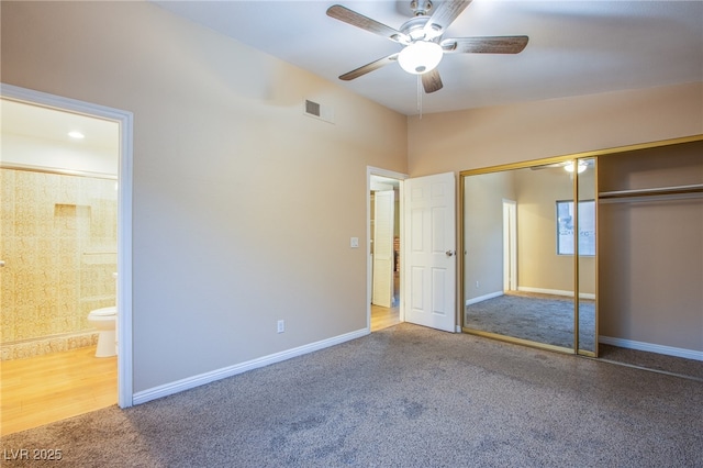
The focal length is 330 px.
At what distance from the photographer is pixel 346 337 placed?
378cm

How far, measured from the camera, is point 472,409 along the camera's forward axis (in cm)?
229

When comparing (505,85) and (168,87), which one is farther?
(505,85)

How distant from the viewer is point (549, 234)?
154 inches

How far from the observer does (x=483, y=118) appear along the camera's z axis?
399 cm

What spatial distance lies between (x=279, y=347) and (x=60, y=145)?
337 centimetres

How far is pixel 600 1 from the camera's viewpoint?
79.0 inches

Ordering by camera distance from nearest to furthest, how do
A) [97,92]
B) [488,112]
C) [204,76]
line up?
[97,92] → [204,76] → [488,112]

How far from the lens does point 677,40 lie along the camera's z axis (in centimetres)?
235

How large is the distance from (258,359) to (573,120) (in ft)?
13.0

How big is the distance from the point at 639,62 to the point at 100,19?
4049 millimetres

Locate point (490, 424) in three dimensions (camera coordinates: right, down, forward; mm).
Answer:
(889, 1219, 2098)

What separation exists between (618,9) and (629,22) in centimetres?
21

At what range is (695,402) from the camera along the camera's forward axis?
2371mm

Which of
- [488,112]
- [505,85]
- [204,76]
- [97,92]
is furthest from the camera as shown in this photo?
[488,112]

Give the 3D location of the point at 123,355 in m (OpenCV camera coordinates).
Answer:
(-1.59, 0.85, 2.29)

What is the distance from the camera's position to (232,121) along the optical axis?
2.83m

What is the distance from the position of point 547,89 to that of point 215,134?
3.23m

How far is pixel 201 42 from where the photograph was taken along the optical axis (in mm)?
2648

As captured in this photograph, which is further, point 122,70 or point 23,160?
point 23,160

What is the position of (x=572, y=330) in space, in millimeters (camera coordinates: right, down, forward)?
(2329, 1011, 3451)

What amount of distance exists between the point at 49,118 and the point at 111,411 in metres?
2.70

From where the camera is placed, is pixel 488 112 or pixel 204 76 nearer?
pixel 204 76
